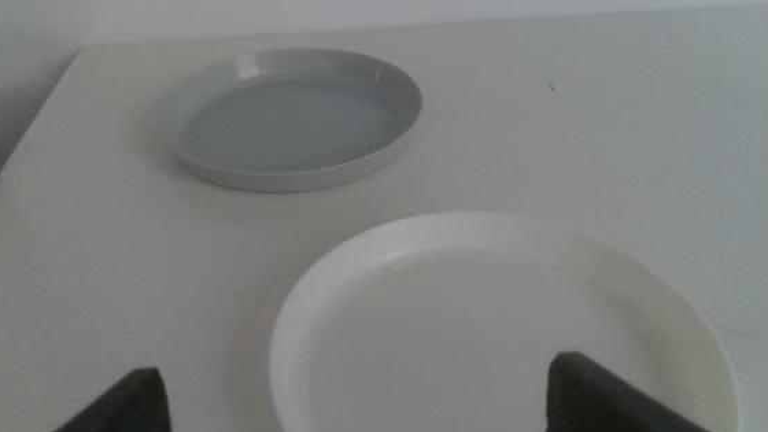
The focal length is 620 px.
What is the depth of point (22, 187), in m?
0.428
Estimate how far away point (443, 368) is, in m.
0.288
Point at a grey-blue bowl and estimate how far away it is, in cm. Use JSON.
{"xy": [295, 115], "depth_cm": 48.7}
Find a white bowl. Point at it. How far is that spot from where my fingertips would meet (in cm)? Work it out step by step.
Where the fingertips would meet: pixel (363, 409), depth: about 11.9 cm
White bowl: pixel (494, 349), depth: about 29.5 cm
Forward = object depth - fingertip depth = 29.5 - 11.9 = 17.6 cm
Right of the fingertips: about 6.8 cm
Down from the fingertips: about 1.7 cm
Total distance = sqrt(forward^2 + right^2 + down^2) = sqrt(17.6^2 + 6.8^2 + 1.7^2) = 18.9 cm
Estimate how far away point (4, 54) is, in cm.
60.7
